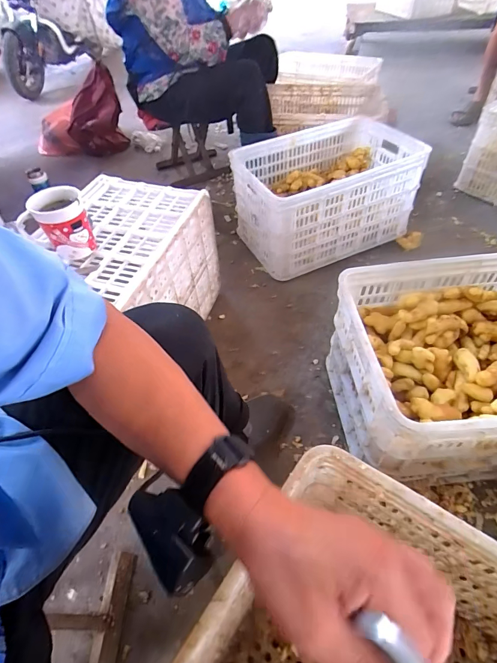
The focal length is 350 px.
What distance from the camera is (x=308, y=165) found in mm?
1257

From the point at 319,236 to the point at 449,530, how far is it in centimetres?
83.6

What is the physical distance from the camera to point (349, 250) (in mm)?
1180

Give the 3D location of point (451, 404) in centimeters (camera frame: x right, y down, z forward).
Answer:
(36.3, 13.0, 63.6)

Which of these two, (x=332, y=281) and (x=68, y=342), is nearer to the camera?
(x=68, y=342)

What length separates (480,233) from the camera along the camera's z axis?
1219mm

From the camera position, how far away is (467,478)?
0.71 meters

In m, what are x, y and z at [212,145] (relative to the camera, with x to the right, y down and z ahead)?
(-0.181, -0.945, 1.769)

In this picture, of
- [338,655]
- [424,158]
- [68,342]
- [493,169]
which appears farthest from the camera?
[493,169]

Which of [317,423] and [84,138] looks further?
[84,138]

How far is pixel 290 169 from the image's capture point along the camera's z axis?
4.063 feet

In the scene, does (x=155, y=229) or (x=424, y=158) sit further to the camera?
(x=424, y=158)

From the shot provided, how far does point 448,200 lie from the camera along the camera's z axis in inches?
54.56

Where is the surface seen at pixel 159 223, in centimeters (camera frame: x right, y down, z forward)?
(-19.9, -24.3, 78.4)

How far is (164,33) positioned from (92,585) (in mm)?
1443

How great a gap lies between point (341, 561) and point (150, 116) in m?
1.56

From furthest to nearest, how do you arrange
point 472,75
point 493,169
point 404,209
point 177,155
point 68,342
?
point 472,75 > point 177,155 > point 493,169 > point 404,209 > point 68,342

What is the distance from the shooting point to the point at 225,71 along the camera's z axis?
1.15m

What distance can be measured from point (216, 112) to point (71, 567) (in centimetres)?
137.9

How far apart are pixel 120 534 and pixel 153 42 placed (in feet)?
4.55

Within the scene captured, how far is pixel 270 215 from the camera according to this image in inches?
38.85

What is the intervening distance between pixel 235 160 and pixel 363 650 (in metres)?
1.15

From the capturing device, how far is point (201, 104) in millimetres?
1243
